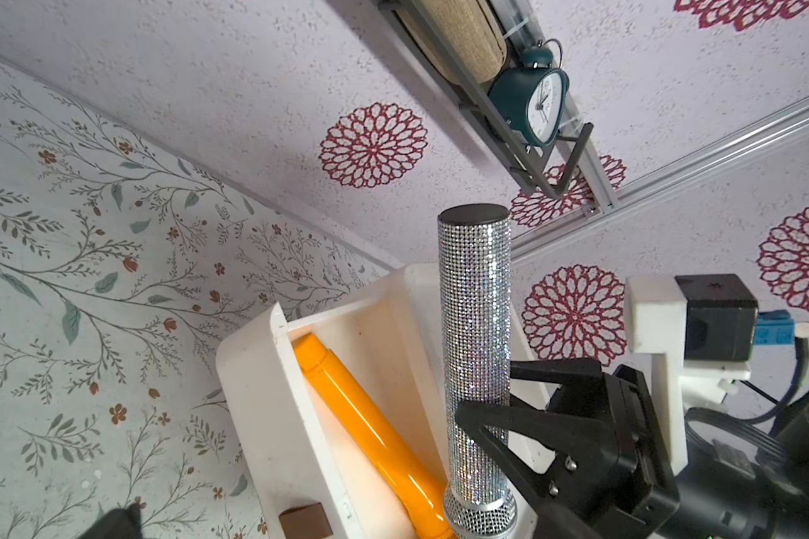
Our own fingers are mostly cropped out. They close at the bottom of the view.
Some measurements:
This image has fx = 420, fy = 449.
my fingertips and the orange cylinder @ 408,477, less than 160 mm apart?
No
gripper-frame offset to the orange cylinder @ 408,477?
Right: 53 mm, down: 219 mm and forward: 200 mm
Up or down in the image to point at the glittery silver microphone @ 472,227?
Up
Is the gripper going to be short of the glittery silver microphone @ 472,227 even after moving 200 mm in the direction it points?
No
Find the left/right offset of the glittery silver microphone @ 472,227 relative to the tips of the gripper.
Right: 67 mm
